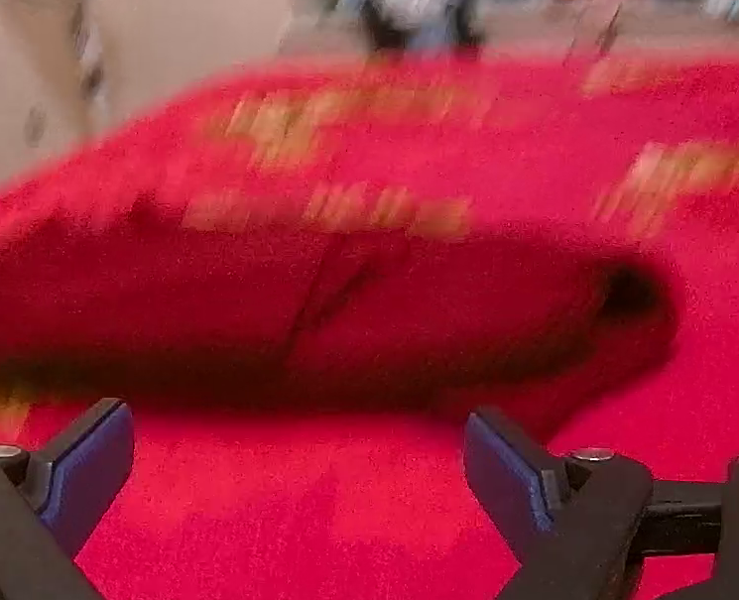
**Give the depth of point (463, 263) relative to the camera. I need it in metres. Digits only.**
0.504

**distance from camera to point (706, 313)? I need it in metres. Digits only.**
0.486

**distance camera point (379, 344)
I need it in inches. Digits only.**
16.0

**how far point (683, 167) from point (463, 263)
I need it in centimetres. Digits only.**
43.2

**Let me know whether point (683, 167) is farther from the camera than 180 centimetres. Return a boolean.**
false

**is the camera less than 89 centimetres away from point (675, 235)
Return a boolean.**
true

